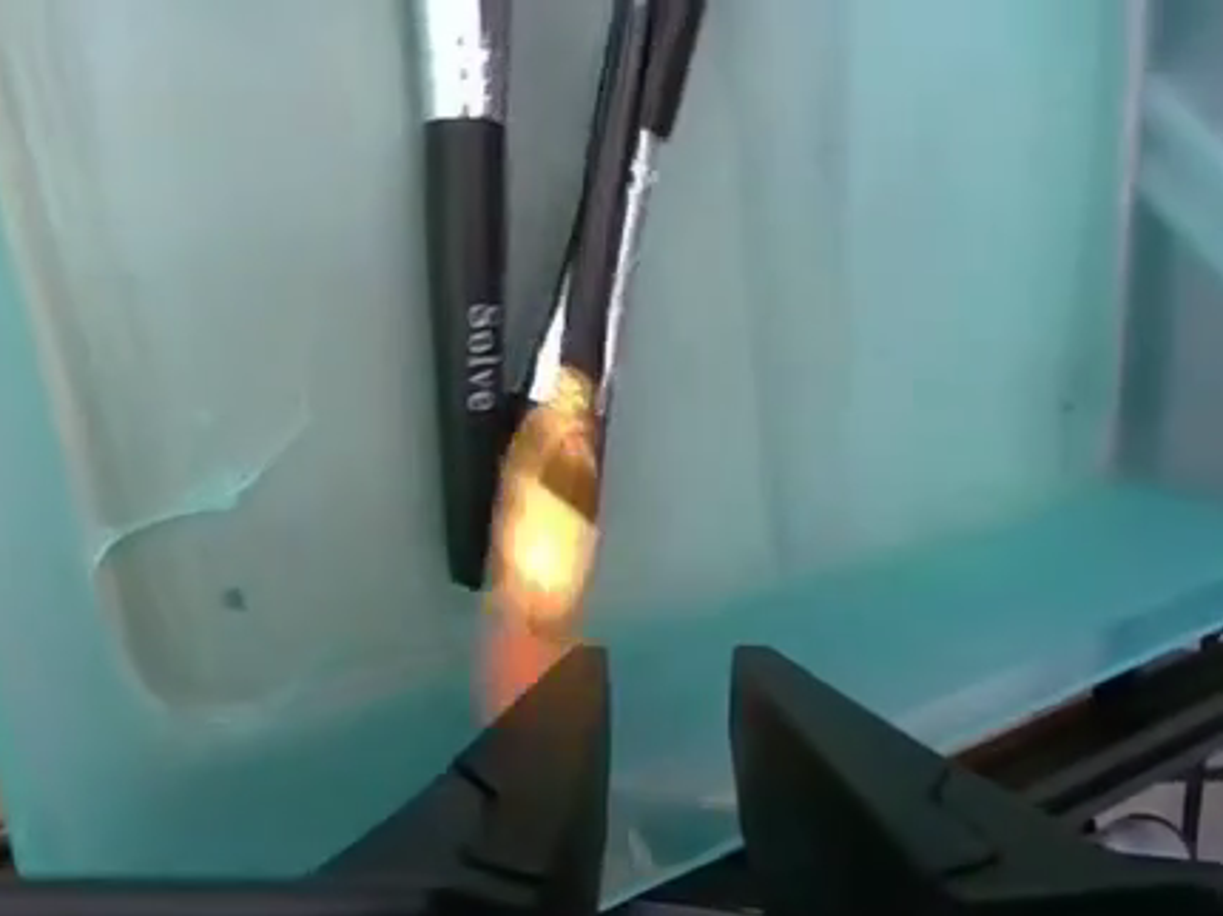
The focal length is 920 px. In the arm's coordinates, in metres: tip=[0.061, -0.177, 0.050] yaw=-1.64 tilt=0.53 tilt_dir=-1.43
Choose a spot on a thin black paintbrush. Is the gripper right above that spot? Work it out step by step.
Thin black paintbrush: pixel (465, 453)
Where the gripper would land: (506, 575)
Error right in the picture ≈ -0.005 m
Error up in the picture ≈ 0.020 m
Picture right, in the arm's axes = (cos(yaw), sin(yaw)) = (cos(-1.64), sin(-1.64)) = (-0.069, -0.998)
Picture up, in the arm's axes = (-sin(yaw), cos(yaw)) = (0.998, -0.069)
Move = error right × picture right + error up × picture up = -0.005 × (-0.069, -0.998) + 0.020 × (0.998, -0.069) = (0.020, 0.004) m
Target = tip + move = (0.061, -0.177) + (0.020, 0.004) = (0.081, -0.173) m
Length of the move = √(0.020² + 0.004²) = 0.02040 m
Lined up (within 0.02 m)? 0.02040 ≥ 0.02, so no
